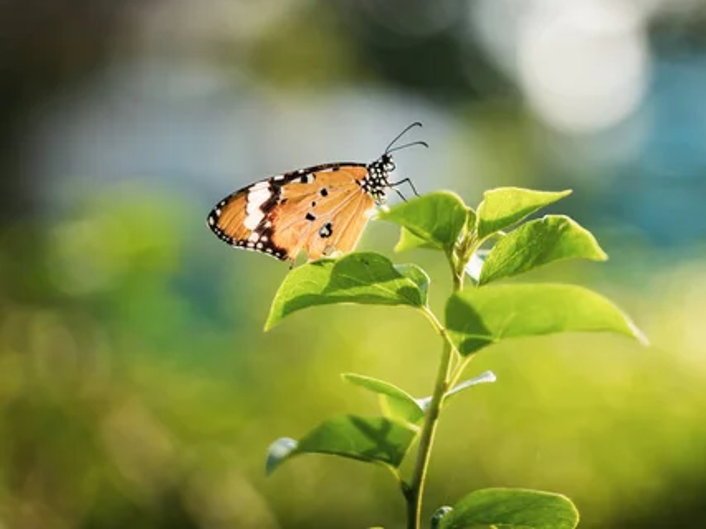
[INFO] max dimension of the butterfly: 50 mm
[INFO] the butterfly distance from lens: 337 mm
